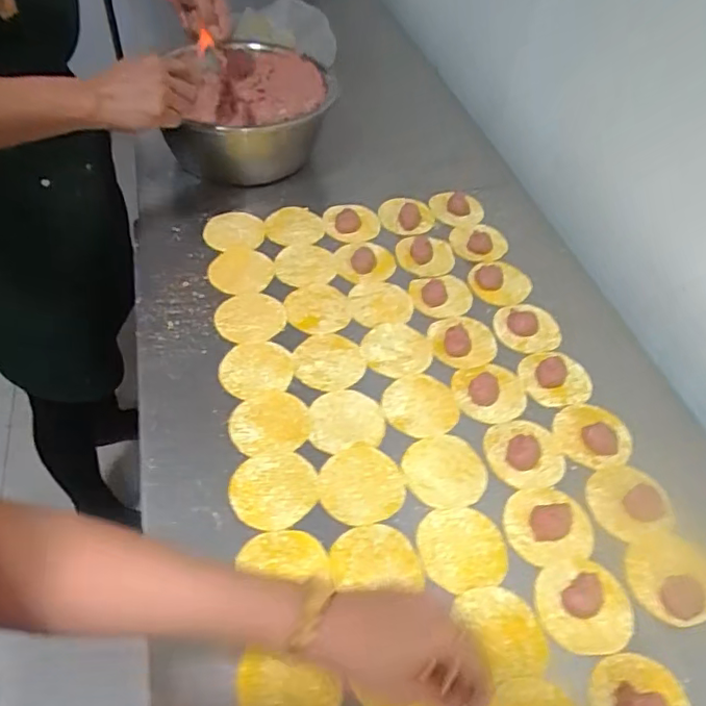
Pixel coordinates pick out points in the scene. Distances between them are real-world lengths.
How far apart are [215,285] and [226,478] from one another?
27.1 centimetres

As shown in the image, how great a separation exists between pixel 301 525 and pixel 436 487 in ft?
0.45

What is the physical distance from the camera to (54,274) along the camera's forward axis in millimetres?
810

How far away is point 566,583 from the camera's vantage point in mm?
528

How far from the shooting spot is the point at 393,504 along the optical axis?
0.57m

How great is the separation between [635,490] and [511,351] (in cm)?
20.6

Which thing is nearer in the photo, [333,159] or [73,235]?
[73,235]

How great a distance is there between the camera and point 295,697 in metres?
0.46

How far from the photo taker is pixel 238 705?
0.45 meters

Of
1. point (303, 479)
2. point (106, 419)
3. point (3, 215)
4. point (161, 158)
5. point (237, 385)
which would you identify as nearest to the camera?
point (303, 479)

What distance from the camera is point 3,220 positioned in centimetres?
75.0

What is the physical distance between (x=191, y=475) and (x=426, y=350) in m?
0.30

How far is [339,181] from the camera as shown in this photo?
3.173 ft

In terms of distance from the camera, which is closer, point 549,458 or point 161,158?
point 549,458

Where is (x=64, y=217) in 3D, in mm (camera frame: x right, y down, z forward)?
(-379, -178, 768)

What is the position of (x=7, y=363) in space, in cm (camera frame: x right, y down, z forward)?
(-52.2, 1.7, 88.6)

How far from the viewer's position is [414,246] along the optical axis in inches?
32.22

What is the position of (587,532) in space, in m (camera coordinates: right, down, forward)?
(0.226, 0.173, 0.563)

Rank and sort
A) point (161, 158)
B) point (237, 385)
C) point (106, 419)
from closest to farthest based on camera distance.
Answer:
point (237, 385), point (161, 158), point (106, 419)

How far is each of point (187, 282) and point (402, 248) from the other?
11.48 inches

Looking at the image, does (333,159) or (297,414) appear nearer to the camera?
(297,414)

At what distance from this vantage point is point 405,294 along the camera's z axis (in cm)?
75.3

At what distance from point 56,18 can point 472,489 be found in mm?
865
